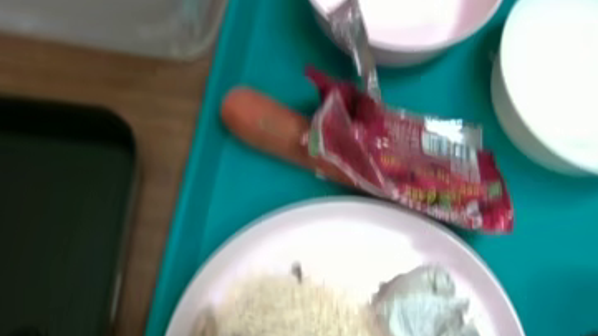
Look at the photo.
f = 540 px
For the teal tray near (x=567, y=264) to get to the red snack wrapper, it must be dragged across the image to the left.
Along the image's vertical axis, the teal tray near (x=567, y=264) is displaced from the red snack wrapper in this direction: down.
